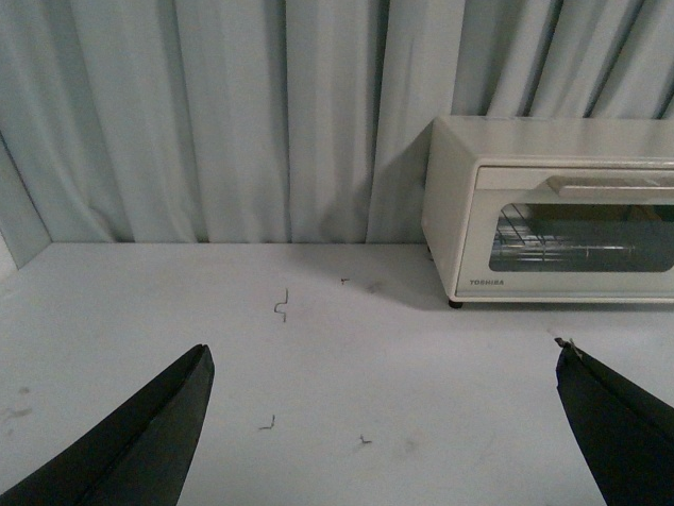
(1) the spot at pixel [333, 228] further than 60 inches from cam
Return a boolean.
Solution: false
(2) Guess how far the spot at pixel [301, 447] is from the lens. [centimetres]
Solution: approximately 36.1 centimetres
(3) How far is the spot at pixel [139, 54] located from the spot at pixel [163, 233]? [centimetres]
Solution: approximately 24.7 centimetres
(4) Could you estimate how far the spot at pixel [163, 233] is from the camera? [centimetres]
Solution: approximately 63.8 centimetres
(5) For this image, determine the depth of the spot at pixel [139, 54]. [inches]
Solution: approximately 19.9 inches
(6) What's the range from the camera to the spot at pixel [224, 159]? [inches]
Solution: approximately 23.0 inches
